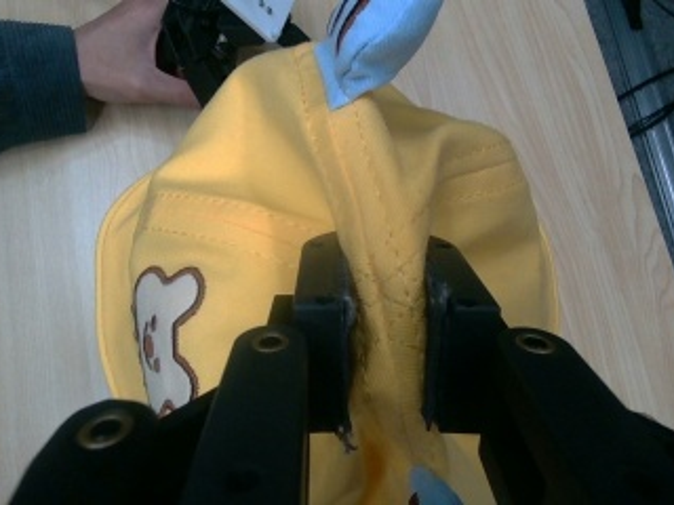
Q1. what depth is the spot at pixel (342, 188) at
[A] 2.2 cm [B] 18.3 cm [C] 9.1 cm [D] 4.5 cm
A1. [C]

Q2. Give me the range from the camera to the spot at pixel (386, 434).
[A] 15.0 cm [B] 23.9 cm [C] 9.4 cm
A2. [C]

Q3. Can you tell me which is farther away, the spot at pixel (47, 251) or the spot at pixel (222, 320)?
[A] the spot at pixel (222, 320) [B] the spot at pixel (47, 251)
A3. [B]

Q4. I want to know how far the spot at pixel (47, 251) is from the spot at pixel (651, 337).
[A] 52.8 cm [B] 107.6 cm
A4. [A]

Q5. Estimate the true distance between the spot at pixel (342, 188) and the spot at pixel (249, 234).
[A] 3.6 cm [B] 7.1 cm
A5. [A]

